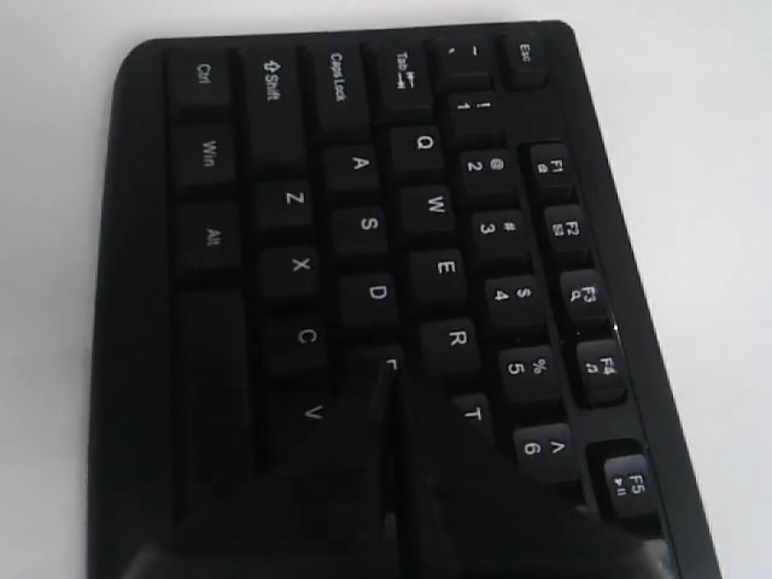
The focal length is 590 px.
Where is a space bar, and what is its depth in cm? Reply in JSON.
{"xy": [218, 452], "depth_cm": 13.7}
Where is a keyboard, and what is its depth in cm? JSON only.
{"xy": [331, 202], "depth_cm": 16.0}
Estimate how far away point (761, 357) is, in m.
0.18
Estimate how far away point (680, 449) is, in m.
0.15
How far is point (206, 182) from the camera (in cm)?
15.7
